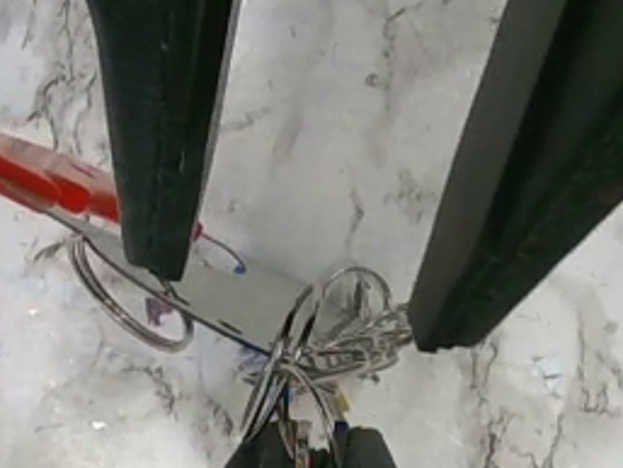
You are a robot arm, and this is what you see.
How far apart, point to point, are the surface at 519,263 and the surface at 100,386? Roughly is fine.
0.20 metres.
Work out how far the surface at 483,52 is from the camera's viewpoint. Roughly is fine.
0.29 metres.
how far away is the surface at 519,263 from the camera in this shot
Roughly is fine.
0.10 metres.
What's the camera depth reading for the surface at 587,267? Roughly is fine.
0.29 metres.
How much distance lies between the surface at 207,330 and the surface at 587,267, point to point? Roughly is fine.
0.12 metres.
